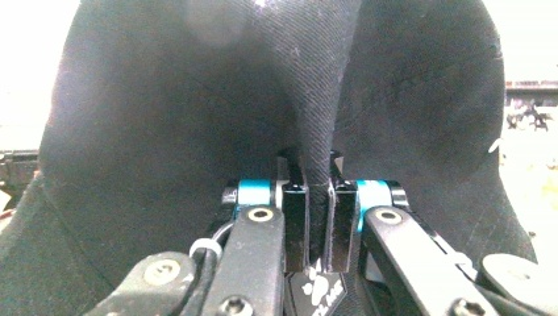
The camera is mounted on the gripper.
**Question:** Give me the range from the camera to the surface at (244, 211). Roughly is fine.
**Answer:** Its depth is about 8 cm.

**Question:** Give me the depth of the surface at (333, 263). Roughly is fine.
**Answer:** I'd estimate 9 cm.

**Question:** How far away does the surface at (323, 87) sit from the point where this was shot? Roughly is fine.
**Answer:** Close to 8 cm.

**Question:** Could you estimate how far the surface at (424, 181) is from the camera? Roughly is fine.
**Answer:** Maybe 18 cm.

